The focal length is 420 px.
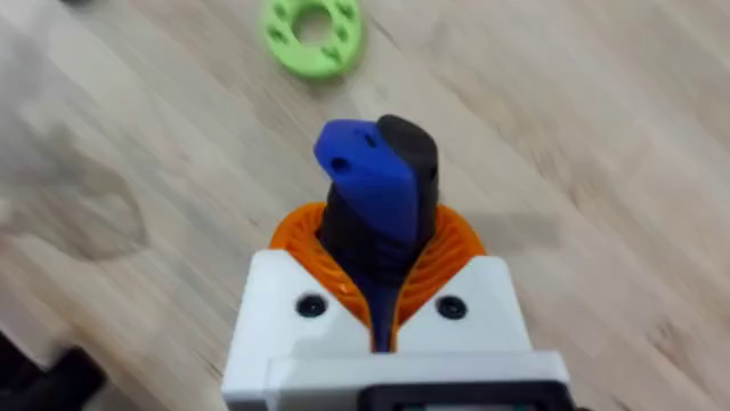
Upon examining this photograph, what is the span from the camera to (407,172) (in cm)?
16.6

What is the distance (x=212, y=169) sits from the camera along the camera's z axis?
396 millimetres

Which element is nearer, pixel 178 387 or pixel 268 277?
pixel 268 277

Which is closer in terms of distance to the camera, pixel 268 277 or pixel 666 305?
pixel 268 277

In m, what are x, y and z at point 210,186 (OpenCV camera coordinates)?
(-0.151, -0.012, 0.396)

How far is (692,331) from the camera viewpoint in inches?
15.35

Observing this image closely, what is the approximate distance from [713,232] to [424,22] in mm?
337

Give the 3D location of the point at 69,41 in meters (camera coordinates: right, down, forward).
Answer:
(-0.288, -0.151, 0.398)

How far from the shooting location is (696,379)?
388 millimetres

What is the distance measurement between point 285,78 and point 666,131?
365 mm

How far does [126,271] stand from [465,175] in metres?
0.336

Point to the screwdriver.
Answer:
(370, 187)

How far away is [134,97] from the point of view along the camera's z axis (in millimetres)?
397

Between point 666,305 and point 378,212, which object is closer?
point 378,212

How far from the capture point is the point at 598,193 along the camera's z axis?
39.4cm

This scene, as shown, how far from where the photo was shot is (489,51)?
0.395 m

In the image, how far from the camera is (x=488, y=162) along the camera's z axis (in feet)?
1.295

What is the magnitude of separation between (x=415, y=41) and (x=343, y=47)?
71 mm
